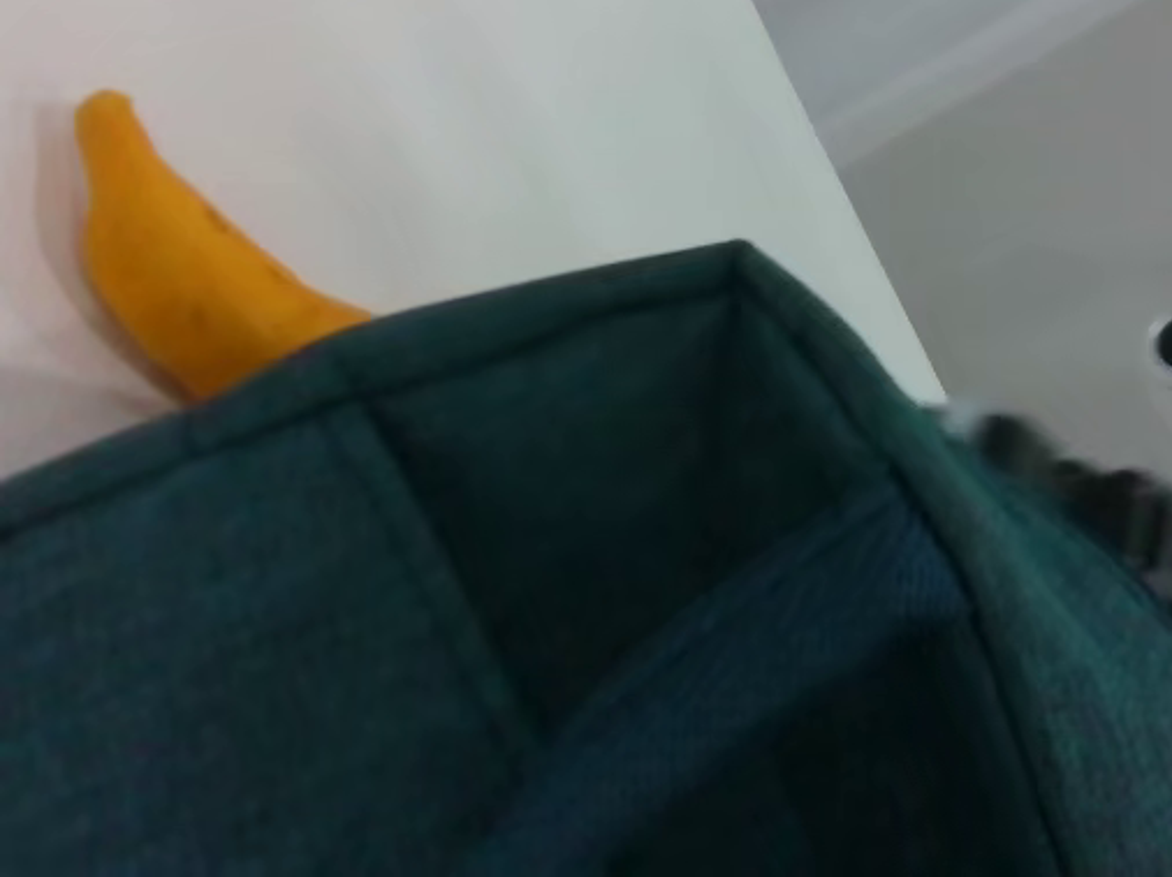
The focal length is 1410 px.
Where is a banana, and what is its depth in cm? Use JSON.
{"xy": [174, 262], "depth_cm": 33.8}
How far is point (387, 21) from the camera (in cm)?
51.6
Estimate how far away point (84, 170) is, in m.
0.366
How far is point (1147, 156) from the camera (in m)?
1.594
